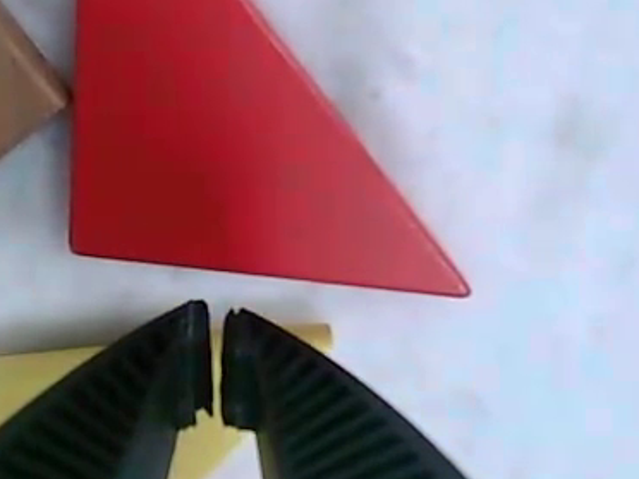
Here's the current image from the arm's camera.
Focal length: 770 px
Depth-wise, pixel (40, 436) or pixel (447, 206): which comes first? Answer in a sentence.
=> It looks like pixel (40, 436) is nearer.
i need the depth for pixel (244, 270)
Tell me briefly.
=> 0.126 m.
Give the 3D distance separating pixel (310, 72) and pixel (73, 38). Answer in a sentence.
=> They're about 0.037 m apart.
